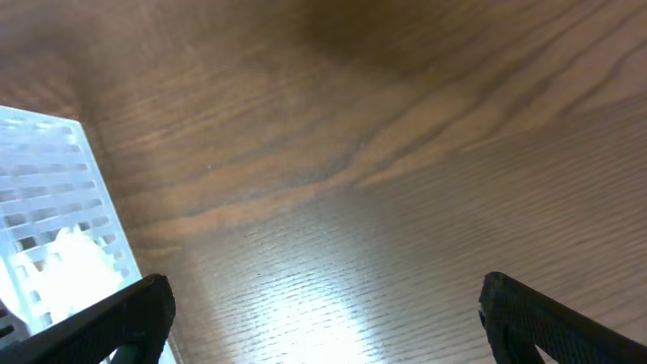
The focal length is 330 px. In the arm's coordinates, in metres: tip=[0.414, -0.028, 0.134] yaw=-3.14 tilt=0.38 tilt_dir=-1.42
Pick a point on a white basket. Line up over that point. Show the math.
White basket: pixel (70, 192)
Spot straight below the gripper: (332, 219)
Gap right in the image ≈ -0.175 m
Gap up in the image ≈ 0.019 m
Image right, in the arm's axes = (cos(yaw), sin(yaw)) = (cos(-3.14), sin(-3.14)) = (-1.000, -0.002)
Image up, in the arm's axes = (-sin(yaw), cos(yaw)) = (0.002, -1.000)
Move = gap right × image right + gap up × image up = -0.175 × (-1.000, -0.002) + 0.019 × (0.002, -1.000) = (0.175, -0.019) m
New position = tip + move = (0.414, -0.028) + (0.175, -0.019) = (0.589, -0.047) m
Distance to move = √(0.175² + (-0.019)²) = 0.176 m
Lined up to begin with (within 0.02 m)? 0.176 ≥ 0.02, so no
